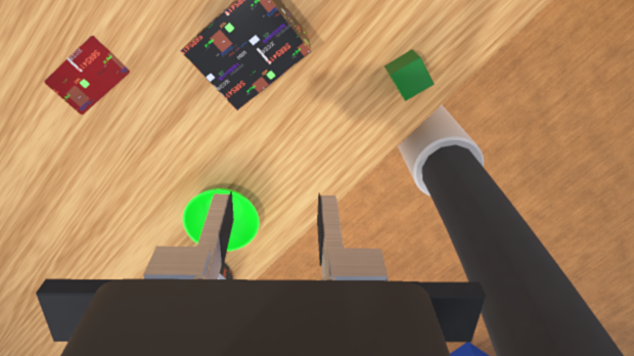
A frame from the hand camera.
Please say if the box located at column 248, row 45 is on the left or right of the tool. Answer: Confirmed: left.
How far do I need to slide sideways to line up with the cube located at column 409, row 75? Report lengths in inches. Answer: About 5.1 in right.
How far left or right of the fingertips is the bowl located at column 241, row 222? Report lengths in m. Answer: I'd say 0.072 m left.
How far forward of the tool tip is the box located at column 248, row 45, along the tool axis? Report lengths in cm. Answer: 26.0 cm from the fingertips.
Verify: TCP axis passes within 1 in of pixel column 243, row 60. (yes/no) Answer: No.
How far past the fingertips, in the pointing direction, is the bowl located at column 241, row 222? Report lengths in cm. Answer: Still 32.4 cm.
